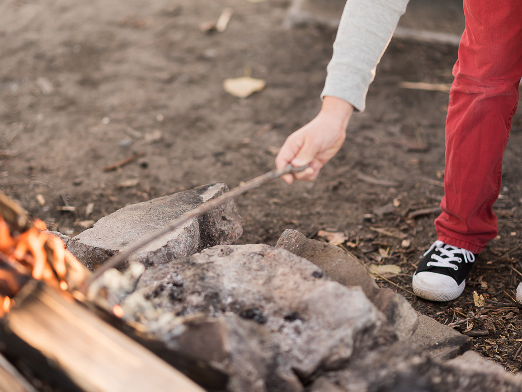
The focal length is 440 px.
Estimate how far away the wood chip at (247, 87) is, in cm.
400.8
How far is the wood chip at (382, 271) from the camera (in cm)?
232.4
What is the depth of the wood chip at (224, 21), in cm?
501.2
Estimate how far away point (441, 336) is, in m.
1.558
